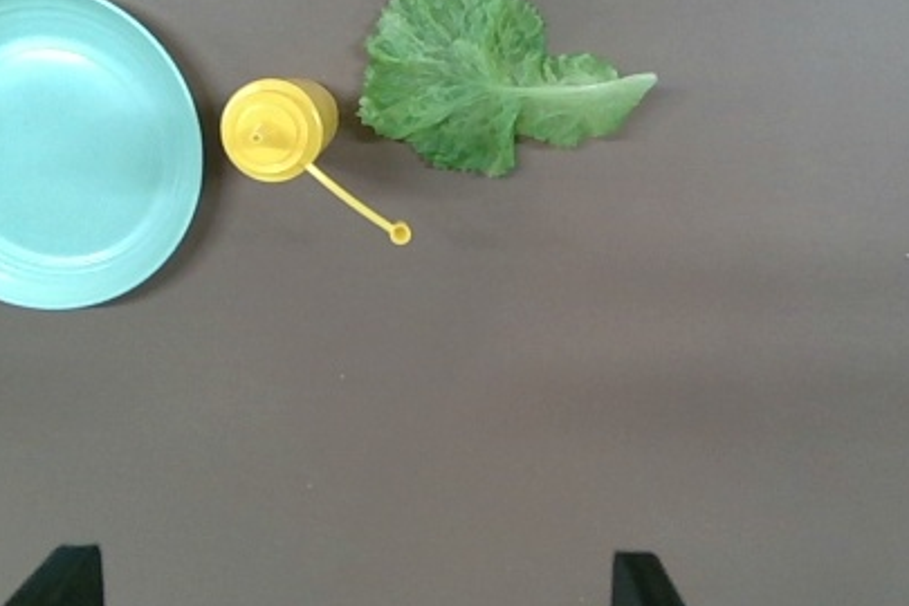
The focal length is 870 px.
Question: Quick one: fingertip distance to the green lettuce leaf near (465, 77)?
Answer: 39.6cm

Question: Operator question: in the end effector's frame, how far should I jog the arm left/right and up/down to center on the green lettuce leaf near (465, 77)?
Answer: right 4.0cm, then up 12.4cm

